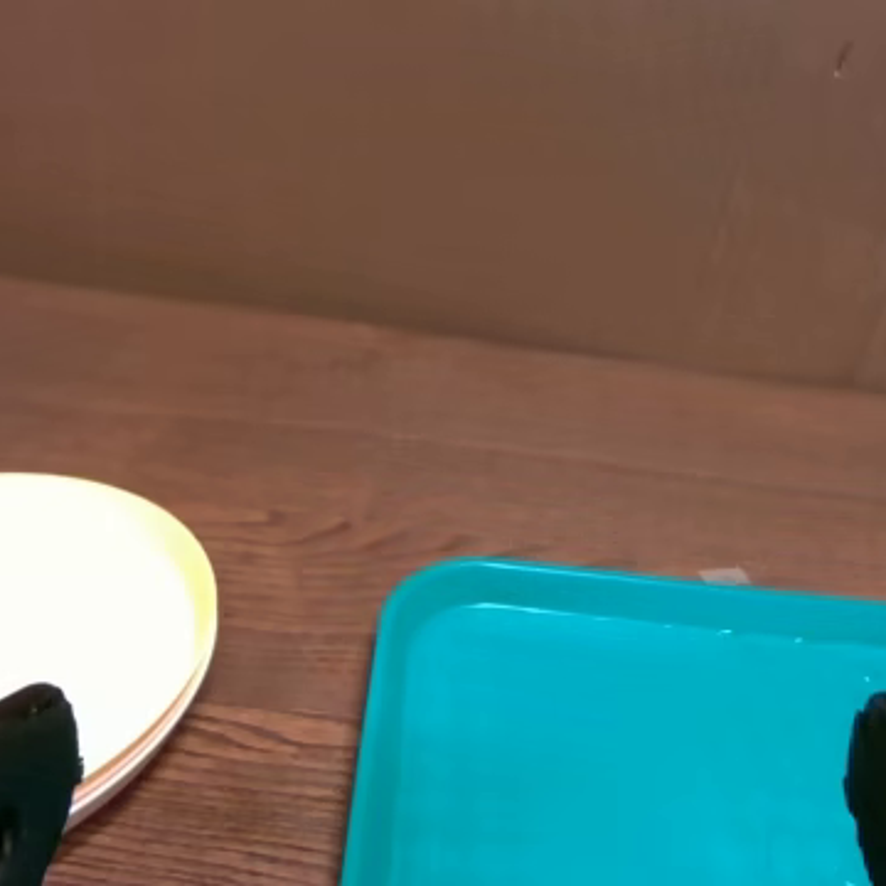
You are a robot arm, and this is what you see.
How far are you from the tray at (611, 712)? Measure from the fingertips.
9.5 inches from the fingertips.

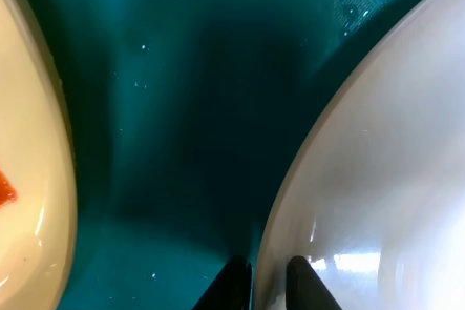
How far are you from the plate at (1, 241)? Measure from the fingertips.
2.9 inches from the fingertips.

